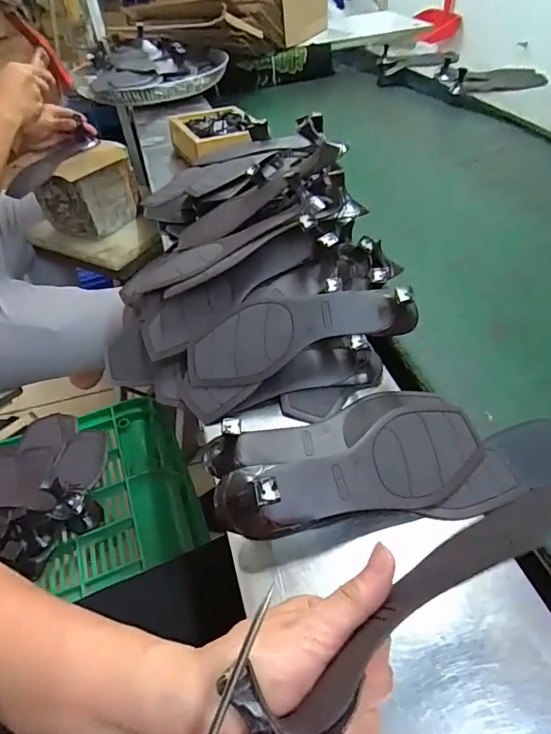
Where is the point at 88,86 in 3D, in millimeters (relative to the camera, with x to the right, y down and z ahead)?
(-448, -671, 1126)

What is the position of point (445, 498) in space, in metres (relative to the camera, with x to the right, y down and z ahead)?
(0.135, 0.105, 0.375)

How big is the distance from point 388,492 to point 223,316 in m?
0.24

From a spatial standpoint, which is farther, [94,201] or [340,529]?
[94,201]

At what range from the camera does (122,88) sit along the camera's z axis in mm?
1116

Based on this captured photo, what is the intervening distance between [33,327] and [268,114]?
1.06m

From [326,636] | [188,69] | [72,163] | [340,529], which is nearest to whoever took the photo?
[326,636]

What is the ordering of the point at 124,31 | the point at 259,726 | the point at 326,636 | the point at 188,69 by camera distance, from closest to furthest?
the point at 259,726 < the point at 326,636 < the point at 188,69 < the point at 124,31

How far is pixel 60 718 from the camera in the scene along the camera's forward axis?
0.736 feet

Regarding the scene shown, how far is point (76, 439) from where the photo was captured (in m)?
0.72

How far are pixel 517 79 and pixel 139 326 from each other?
1.11 metres

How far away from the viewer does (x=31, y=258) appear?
1115 mm

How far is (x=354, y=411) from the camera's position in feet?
1.46

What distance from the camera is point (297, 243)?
0.49 meters

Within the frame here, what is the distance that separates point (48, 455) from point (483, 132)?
0.99m

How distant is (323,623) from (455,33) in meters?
2.74

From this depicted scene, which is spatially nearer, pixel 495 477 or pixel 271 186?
pixel 495 477

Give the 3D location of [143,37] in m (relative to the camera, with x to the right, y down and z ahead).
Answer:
(-0.360, -0.901, 1.288)

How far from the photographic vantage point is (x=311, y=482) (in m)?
0.36

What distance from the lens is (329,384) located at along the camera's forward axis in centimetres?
47.2

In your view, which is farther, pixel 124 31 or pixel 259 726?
pixel 124 31

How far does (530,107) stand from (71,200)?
3.422 feet

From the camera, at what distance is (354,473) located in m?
0.37
